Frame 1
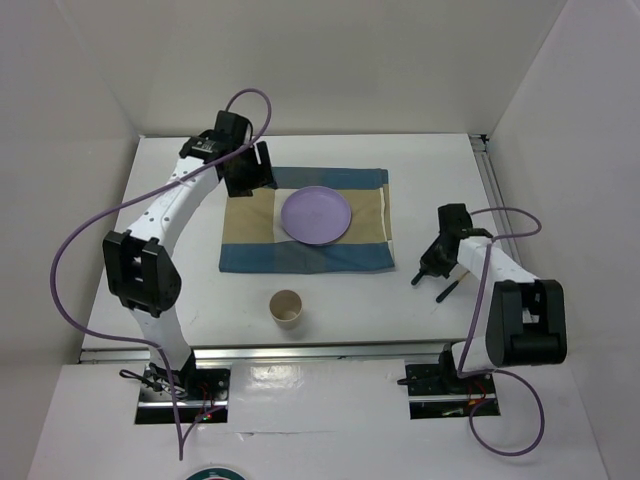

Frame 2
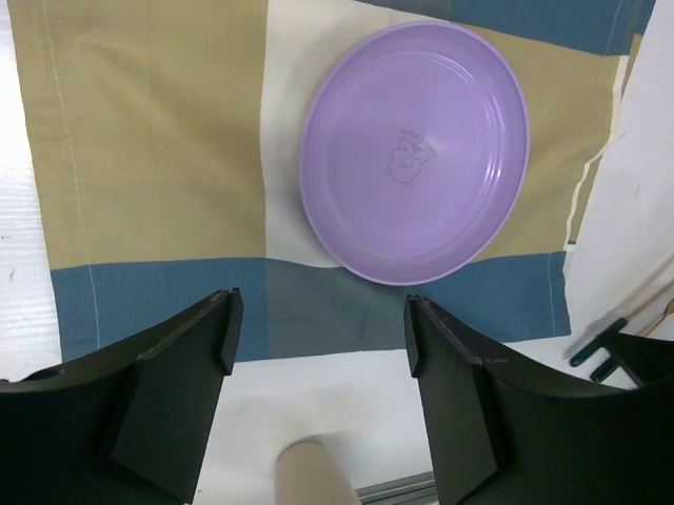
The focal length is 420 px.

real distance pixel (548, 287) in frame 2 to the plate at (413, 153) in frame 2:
8.6 in
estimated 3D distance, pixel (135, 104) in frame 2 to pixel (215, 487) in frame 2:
13.5 in
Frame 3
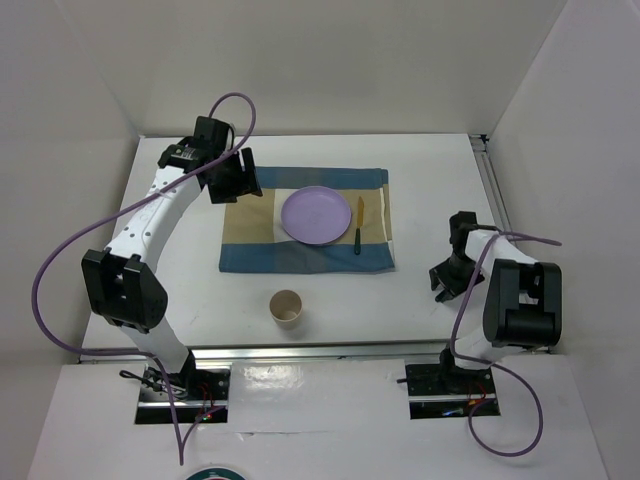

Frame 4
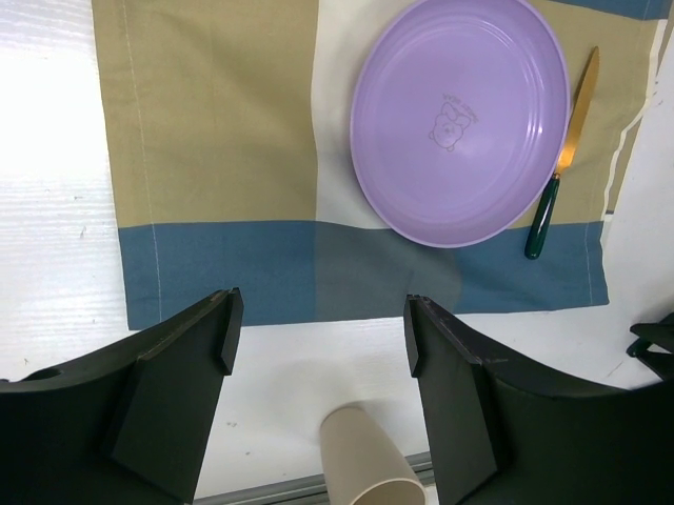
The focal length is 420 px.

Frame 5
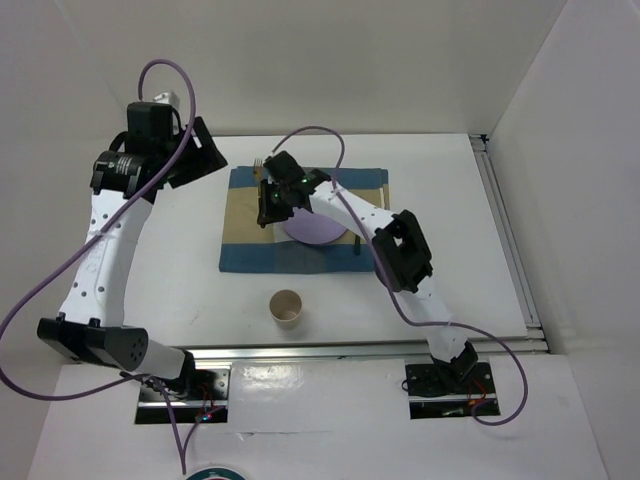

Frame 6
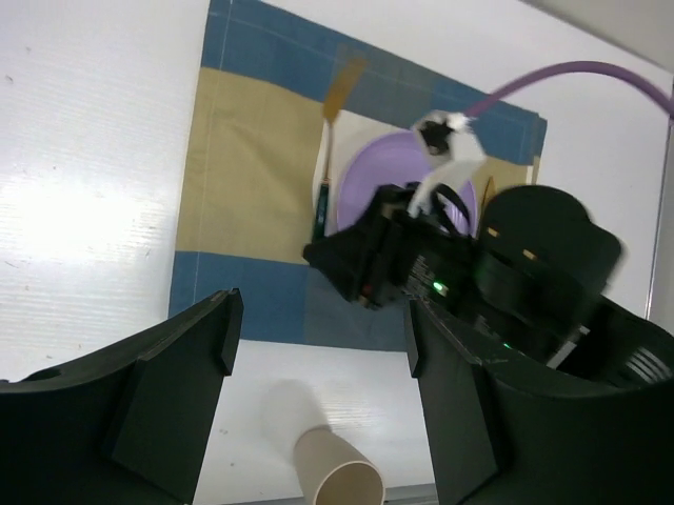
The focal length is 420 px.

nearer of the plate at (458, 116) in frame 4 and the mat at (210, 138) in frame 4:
the mat
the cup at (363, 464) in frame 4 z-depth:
13.3 in
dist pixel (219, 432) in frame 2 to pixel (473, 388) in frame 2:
13.6 in
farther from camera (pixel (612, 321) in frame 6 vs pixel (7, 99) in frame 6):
pixel (7, 99) in frame 6
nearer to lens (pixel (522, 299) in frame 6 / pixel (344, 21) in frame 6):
pixel (522, 299) in frame 6
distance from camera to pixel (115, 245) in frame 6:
16.0 in
